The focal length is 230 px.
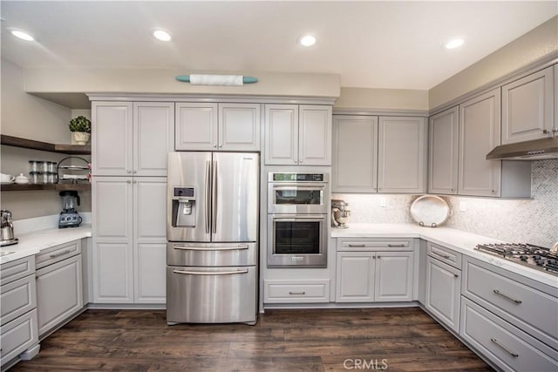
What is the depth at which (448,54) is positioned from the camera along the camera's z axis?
2.17 meters

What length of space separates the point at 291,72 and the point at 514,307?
9.07ft

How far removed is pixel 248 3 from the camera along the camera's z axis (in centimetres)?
157

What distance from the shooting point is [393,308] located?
2.67 meters

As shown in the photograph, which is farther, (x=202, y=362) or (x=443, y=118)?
(x=443, y=118)

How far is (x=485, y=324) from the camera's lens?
1.84 meters

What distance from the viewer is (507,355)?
1.66 m

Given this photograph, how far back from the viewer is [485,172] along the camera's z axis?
2.19 metres

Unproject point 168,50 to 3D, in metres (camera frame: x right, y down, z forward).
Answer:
(-1.04, -1.28, 2.14)

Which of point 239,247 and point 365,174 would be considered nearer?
point 239,247

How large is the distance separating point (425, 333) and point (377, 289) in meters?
0.56

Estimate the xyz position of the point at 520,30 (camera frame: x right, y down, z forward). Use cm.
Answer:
(193, -124, 181)

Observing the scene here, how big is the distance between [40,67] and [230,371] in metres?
3.56

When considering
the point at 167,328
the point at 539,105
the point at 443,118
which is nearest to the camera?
the point at 539,105

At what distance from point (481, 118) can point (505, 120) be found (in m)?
0.25

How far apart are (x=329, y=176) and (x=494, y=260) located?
5.01 ft

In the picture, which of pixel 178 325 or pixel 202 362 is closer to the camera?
pixel 202 362

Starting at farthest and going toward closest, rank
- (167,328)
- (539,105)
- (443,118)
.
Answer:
(443,118)
(167,328)
(539,105)

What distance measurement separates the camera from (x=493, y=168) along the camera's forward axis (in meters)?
2.11

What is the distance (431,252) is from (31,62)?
4674 millimetres

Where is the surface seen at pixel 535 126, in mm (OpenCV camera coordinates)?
(1977, -457, 1750)

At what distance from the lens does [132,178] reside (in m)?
2.51

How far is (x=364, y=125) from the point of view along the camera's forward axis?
294cm
